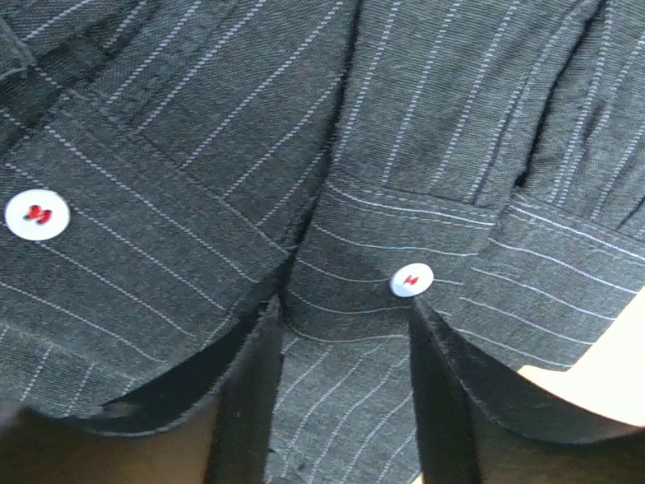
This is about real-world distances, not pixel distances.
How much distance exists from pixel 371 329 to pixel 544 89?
7.5 cm

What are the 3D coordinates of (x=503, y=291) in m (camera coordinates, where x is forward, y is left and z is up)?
(0.150, -0.052, -0.014)

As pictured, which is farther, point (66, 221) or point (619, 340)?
point (619, 340)

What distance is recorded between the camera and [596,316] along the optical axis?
160 mm

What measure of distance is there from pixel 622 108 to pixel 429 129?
0.158 feet

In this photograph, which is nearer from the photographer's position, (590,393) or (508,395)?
(508,395)

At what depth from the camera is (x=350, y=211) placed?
4.83 inches

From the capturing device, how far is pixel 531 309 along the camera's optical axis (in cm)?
15.5

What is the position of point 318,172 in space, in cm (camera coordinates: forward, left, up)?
(12.4, 0.1, 1.6)

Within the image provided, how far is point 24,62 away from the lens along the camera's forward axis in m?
0.10

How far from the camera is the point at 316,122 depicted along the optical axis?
0.12 m

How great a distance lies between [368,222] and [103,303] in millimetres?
66

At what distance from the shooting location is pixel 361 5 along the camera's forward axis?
0.342 ft

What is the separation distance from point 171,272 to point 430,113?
0.07 m

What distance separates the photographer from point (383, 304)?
141mm

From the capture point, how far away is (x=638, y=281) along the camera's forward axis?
15.5cm

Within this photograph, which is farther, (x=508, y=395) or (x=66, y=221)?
(x=66, y=221)
